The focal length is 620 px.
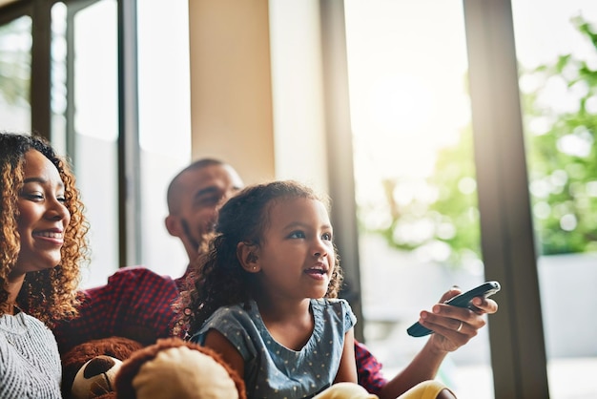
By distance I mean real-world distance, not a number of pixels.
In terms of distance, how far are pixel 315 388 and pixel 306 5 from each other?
0.62m

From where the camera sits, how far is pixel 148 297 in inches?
36.8

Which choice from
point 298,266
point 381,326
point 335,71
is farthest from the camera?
point 381,326

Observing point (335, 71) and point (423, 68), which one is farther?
point (423, 68)

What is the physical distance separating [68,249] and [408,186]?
2.16 feet

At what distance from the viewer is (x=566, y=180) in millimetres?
1057

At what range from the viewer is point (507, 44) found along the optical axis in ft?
3.42

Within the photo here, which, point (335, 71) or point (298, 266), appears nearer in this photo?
point (298, 266)

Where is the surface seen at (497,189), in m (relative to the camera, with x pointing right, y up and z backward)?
(0.33, 0.02, -1.02)

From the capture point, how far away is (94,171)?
122cm

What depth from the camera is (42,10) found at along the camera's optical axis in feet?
4.18

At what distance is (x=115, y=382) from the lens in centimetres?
54

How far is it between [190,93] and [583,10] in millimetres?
710

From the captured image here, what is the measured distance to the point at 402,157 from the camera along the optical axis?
3.79 feet

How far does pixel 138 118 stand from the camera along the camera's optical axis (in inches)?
46.5

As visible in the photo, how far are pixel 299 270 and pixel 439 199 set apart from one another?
2.40 ft

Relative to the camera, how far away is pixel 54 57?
48.2 inches

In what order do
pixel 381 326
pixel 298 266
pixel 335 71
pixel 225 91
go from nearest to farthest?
pixel 298 266 < pixel 335 71 < pixel 225 91 < pixel 381 326

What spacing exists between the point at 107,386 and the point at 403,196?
0.73 metres

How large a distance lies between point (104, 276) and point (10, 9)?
631 millimetres

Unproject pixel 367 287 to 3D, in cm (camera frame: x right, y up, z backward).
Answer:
(13, -17, -119)

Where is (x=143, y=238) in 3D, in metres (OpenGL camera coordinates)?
(-0.32, -0.08, -1.30)
